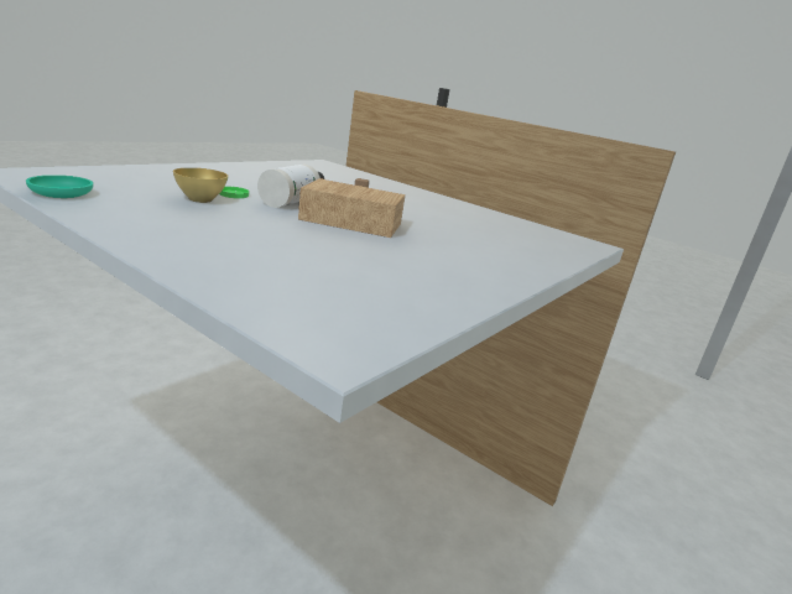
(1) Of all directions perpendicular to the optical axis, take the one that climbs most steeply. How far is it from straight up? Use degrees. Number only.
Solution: 22
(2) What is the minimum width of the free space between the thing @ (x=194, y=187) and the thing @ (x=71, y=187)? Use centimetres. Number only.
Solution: 11.7
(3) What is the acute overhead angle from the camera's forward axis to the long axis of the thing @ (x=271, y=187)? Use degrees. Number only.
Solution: 19
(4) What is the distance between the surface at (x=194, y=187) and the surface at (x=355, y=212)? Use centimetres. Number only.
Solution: 26.2
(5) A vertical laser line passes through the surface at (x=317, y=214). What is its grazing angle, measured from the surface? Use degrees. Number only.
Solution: 0
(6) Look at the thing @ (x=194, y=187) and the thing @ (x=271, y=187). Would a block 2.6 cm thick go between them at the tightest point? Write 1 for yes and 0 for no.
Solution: 1
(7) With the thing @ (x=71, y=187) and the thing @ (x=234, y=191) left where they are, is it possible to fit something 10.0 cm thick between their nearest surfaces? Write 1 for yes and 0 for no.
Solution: 1
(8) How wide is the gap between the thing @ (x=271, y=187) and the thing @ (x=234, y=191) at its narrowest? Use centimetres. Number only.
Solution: 3.6
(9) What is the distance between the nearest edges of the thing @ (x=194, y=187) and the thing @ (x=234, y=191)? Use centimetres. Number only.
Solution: 2.1
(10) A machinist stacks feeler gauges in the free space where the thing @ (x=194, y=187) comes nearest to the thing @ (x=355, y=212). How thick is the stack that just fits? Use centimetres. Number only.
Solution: 13.1
